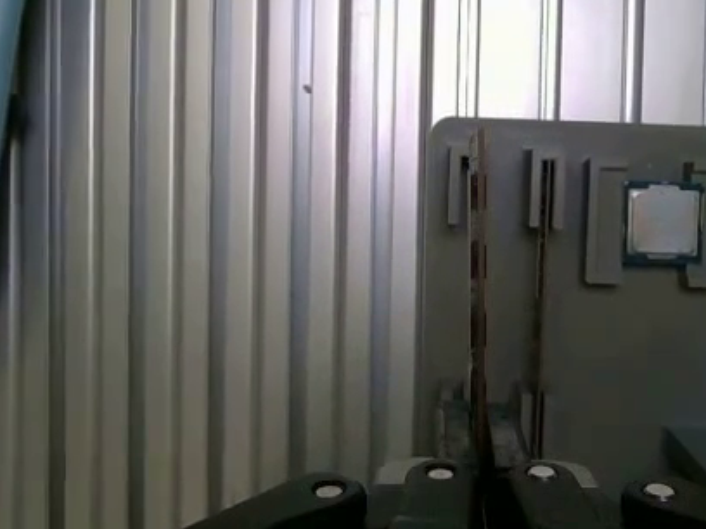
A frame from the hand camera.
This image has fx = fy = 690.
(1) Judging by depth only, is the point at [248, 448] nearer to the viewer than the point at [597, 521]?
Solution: No
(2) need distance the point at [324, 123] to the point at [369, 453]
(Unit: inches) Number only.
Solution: 6.3
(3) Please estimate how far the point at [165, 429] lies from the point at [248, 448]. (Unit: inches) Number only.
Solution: 1.7
